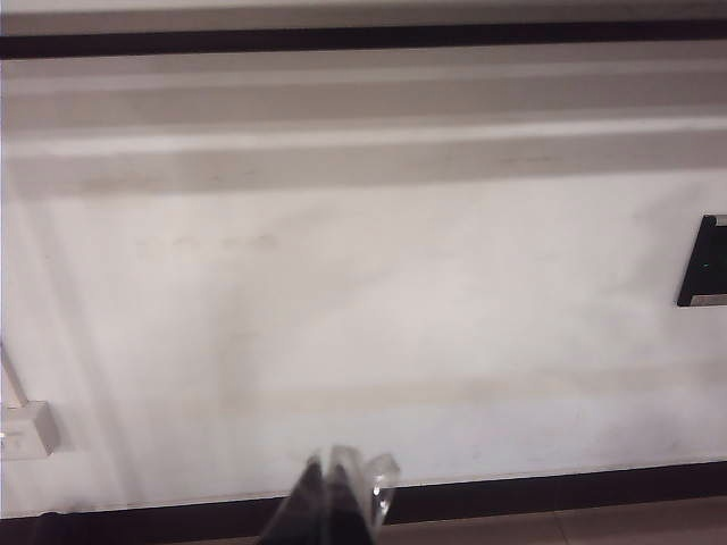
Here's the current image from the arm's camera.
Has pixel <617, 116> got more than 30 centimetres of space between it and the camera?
Yes.
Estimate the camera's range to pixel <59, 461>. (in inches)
35.4 inches.
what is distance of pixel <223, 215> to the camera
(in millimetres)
715 millimetres.
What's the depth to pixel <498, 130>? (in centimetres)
69.4 centimetres.
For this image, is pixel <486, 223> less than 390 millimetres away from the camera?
No.
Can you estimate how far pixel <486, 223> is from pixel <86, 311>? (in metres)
0.604 metres.
